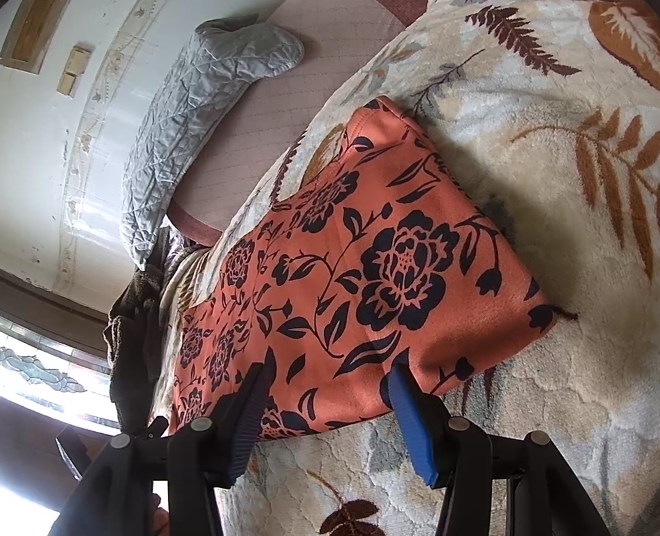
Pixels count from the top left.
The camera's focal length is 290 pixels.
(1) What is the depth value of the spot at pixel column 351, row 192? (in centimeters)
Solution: 22.1 cm
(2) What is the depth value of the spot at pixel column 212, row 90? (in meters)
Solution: 0.407 m
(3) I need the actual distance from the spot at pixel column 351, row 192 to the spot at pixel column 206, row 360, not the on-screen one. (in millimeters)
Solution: 282 mm
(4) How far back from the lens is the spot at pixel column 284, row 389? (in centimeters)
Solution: 18.5 cm
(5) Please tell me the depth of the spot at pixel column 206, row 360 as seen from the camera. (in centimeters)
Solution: 34.2 cm
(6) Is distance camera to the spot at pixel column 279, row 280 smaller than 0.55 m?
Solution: yes
